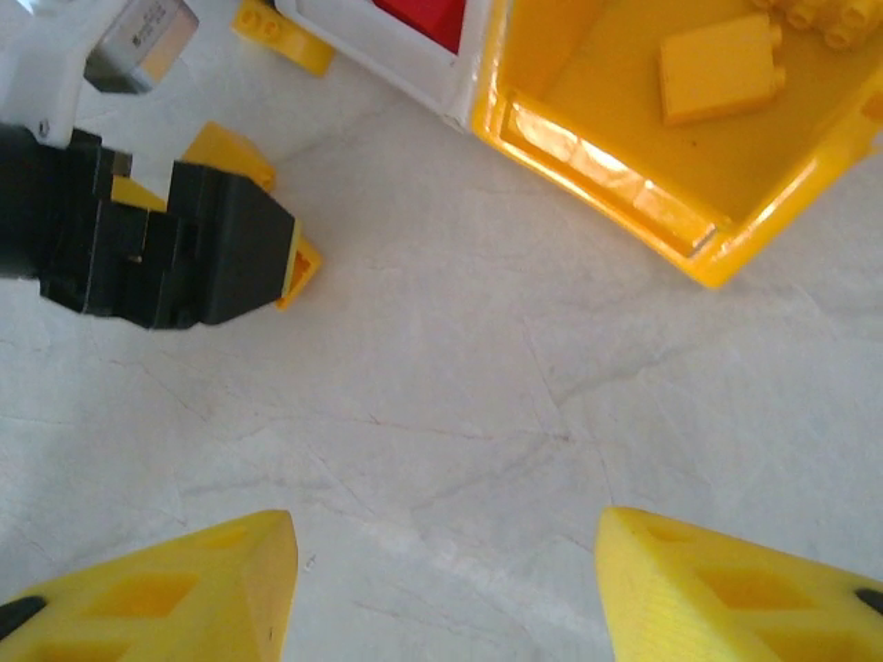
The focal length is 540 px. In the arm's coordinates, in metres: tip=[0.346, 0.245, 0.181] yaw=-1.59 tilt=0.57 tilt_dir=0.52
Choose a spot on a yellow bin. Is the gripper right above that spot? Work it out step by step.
Yellow bin: pixel (609, 207)
Where the gripper would land: (555, 417)
Offset right in the image ≈ 0.026 m
Offset up in the image ≈ 0.086 m
Image right, in the arm's axes = (cos(yaw), sin(yaw)) = (cos(-1.59), sin(-1.59)) = (-0.019, -1.000)
Image up, in the arm's axes = (-sin(yaw), cos(yaw)) = (1.000, -0.019)
Move = offset right × image right + offset up × image up = 0.026 × (-0.019, -1.000) + 0.086 × (1.000, -0.019) = (0.086, -0.028) m
New position = tip + move = (0.346, 0.245) + (0.086, -0.028) = (0.432, 0.217) m
Distance to move = √(0.086² + (-0.028)²) = 0.090 m
Lined up (within 0.02 m)? 0.090 ≥ 0.02, so no
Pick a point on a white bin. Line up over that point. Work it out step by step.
White bin: pixel (393, 64)
Where the gripper would land: (555, 417)
Offset right in the image ≈ -0.062 m
Offset up in the image ≈ 0.157 m
Image right, in the arm's axes = (cos(yaw), sin(yaw)) = (cos(-1.59), sin(-1.59)) = (-0.019, -1.000)
Image up, in the arm's axes = (-sin(yaw), cos(yaw)) = (1.000, -0.019)
Move = offset right × image right + offset up × image up = -0.062 × (-0.019, -1.000) + 0.157 × (1.000, -0.019) = (0.158, 0.059) m
New position = tip + move = (0.346, 0.245) + (0.158, 0.059) = (0.504, 0.304) m
Distance to move = √(0.158² + 0.059²) = 0.169 m
Lined up already (within 0.02 m)? 0.169 ≥ 0.02, so no
